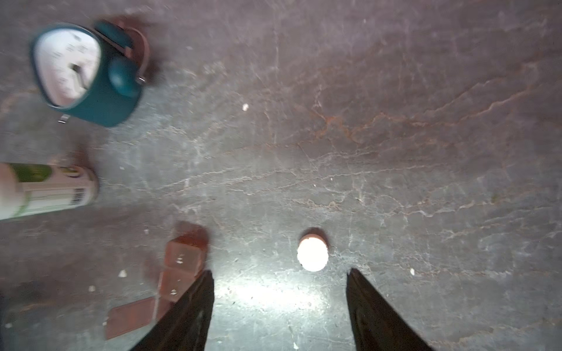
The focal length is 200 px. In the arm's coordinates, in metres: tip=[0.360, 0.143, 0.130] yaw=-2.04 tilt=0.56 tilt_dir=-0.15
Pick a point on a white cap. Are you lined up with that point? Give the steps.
White cap: at (313, 247)
Spot straight below the gripper: (297, 228)
Error right in the image ≈ 0.017 m
Error up in the image ≈ -0.015 m
Image right, in the arm's axes = (cos(yaw), sin(yaw)) = (cos(-2.04), sin(-2.04)) = (-0.452, -0.892)
Image up, in the arm's axes = (-sin(yaw), cos(yaw)) = (0.892, -0.452)
Move = error right × image right + error up × image up = 0.017 × (-0.452, -0.892) + (-0.015) × (0.892, -0.452) = (-0.021, -0.008) m
Goal = tip + move = (0.360, 0.143) + (-0.021, -0.008) = (0.339, 0.135) m
Distance to move = √((-0.021)² + (-0.008)²) = 0.022 m
Lined up (within 0.02 m)? 0.022 ≥ 0.02, so no
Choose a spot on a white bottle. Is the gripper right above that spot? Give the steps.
White bottle: at (47, 184)
Spot straight below the gripper: (297, 228)
Error right in the image ≈ -0.246 m
Error up in the image ≈ 0.045 m
Image right, in the arm's axes = (cos(yaw), sin(yaw)) = (cos(-2.04), sin(-2.04)) = (-0.452, -0.892)
Image up, in the arm's axes = (-sin(yaw), cos(yaw)) = (0.892, -0.452)
Move = error right × image right + error up × image up = -0.246 × (-0.452, -0.892) + 0.045 × (0.892, -0.452) = (0.151, 0.199) m
Goal = tip + move = (0.360, 0.143) + (0.151, 0.199) = (0.511, 0.342) m
Distance to move = √(0.151² + 0.199²) = 0.250 m
Lined up (within 0.02 m)? 0.250 ≥ 0.02, so no
